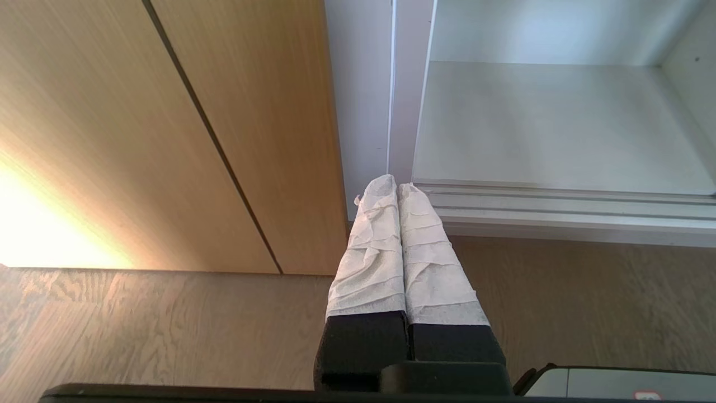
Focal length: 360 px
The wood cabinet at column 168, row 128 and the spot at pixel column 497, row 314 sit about 28 inches from each other.
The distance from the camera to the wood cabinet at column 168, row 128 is 17 inches.
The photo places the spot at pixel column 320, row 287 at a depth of 32 inches.
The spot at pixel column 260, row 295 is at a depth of 32 inches.
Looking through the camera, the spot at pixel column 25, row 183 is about 22 inches away.
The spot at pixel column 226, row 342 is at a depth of 29 inches.
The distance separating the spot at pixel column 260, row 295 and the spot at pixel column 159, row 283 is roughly 9 inches.
